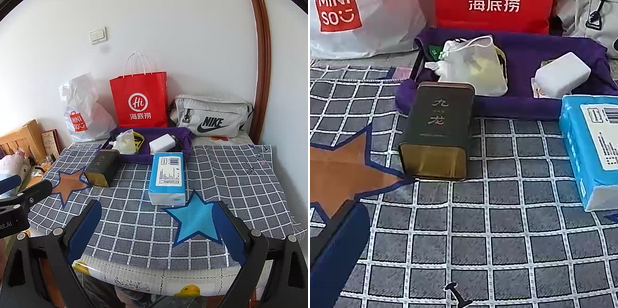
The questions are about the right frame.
For this image, determine the depth of the surface at (583, 140). Report lengths in millimetres. 375 mm
please estimate depth for the worktop at (503, 249)
Report lengths in millimetres. 343 mm
How far does the camera sit from the surface at (499, 270)? Report lengths in millimetres. 327 mm
Which one's further back, the surface at (590, 174) or the surface at (310, 46)? the surface at (310, 46)
Farther one, the surface at (466, 43) or the surface at (343, 182)? the surface at (466, 43)
the camera and the surface at (579, 152) less than 550 mm apart? Reply YES or NO. YES
